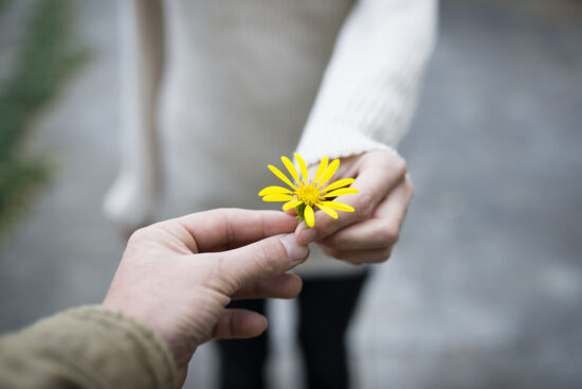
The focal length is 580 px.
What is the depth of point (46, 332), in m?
0.321
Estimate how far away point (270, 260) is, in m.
0.419
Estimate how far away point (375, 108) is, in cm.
51.0
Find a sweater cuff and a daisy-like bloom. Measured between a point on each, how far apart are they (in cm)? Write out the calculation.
Sweater cuff: at (335, 142), depth ~ 46.8 cm
Daisy-like bloom: at (309, 190), depth ~ 44.0 cm
Difference in the image plane ~ 4.4 cm
Depth difference = 46.8 - 44.0 = 2.8 cm
Distance = sqrt(difference in the image plane**2 + depth difference**2) = sqrt(4.4**2 + 2.8**2) = 5.2 cm
